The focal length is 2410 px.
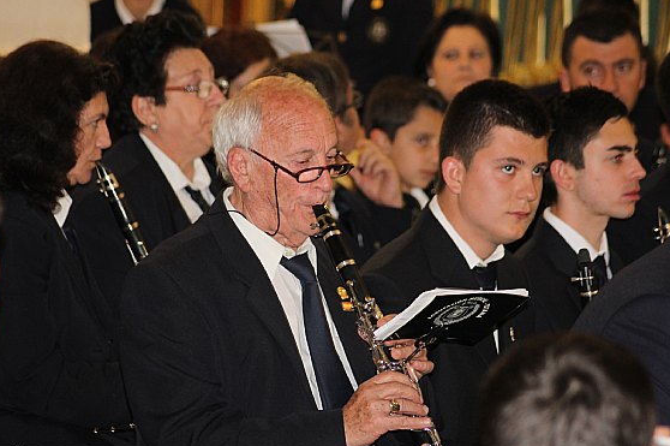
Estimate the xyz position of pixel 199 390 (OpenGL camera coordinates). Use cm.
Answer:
(-36, -44, -642)

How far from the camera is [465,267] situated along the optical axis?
27.6 ft

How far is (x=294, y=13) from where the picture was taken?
16.2 m

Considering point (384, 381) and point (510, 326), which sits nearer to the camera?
point (384, 381)

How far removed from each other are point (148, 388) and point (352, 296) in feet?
2.67

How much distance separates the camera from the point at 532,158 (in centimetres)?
869

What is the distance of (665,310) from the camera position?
5958mm

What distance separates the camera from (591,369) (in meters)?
3.85

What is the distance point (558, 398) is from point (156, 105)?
672 centimetres

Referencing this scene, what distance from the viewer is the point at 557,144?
10.0 m

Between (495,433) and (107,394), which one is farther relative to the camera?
(107,394)

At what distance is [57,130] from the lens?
8.58m

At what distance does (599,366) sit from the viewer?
386cm

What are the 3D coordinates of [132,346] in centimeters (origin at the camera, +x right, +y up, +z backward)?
(-55, -34, -655)

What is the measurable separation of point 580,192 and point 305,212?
2.84 meters

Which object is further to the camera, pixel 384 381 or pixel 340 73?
pixel 340 73

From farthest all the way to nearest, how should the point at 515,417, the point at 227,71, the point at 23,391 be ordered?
1. the point at 227,71
2. the point at 23,391
3. the point at 515,417

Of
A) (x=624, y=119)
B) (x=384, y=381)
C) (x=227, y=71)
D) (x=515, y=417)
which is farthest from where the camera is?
(x=227, y=71)

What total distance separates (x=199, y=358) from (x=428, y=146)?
6.27 m

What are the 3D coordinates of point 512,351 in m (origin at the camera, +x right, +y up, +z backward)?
(0.30, -0.22, -4.10)

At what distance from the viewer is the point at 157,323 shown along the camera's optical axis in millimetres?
6496

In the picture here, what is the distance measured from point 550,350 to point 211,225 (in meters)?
3.17

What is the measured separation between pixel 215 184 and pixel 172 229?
85 cm
